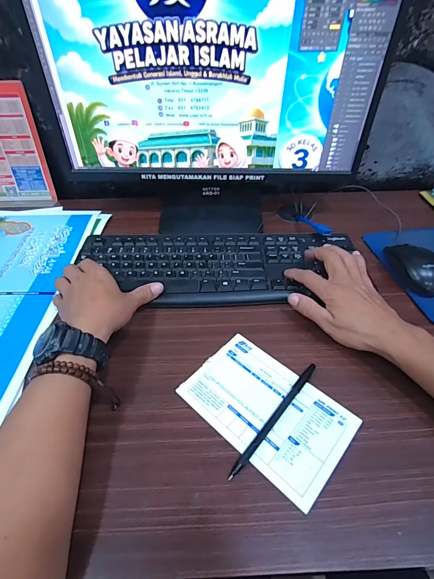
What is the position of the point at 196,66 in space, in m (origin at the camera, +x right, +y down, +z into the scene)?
(-0.030, -0.316, 0.443)

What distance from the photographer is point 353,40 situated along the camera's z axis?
0.423 m

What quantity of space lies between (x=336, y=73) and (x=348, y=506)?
0.522 m

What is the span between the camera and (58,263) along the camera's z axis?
501 mm

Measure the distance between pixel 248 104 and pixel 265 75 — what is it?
0.043m

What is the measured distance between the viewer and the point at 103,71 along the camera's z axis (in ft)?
1.464

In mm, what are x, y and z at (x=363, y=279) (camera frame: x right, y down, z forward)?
(188, -13, 410)

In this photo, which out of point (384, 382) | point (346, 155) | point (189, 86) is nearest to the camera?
point (384, 382)

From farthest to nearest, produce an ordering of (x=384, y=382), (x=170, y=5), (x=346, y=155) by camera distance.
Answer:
(x=346, y=155), (x=170, y=5), (x=384, y=382)

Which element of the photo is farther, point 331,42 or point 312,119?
point 312,119

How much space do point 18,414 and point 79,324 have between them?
0.090 m

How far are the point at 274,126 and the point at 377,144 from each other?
11.40 inches

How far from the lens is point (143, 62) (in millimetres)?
441

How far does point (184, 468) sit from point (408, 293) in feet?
1.248

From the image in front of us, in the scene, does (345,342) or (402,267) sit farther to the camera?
(402,267)

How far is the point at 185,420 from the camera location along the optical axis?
1.065 feet

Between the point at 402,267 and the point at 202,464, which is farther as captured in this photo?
the point at 402,267

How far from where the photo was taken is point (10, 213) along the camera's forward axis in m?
0.606

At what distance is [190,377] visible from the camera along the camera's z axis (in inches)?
13.97

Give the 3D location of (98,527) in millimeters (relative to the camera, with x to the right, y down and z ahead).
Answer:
(-98, 197, 259)

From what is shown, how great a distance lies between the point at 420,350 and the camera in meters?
0.327

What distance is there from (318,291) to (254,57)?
335 mm

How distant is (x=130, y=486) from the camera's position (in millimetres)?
280
